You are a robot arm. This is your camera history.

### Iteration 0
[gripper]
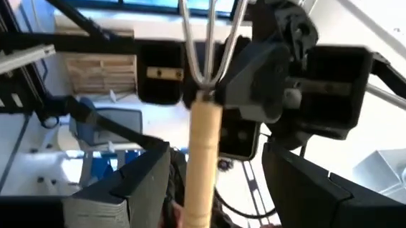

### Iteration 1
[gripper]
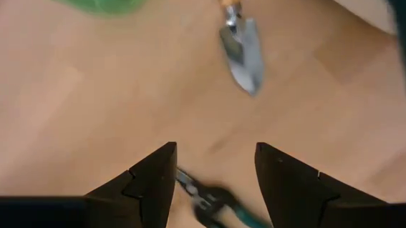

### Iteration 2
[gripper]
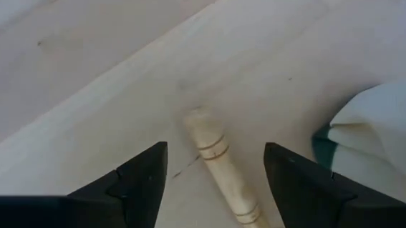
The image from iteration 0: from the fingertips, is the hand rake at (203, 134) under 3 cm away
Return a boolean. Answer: true
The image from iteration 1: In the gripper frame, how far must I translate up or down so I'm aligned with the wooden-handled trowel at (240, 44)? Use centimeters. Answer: up by 4.1 cm
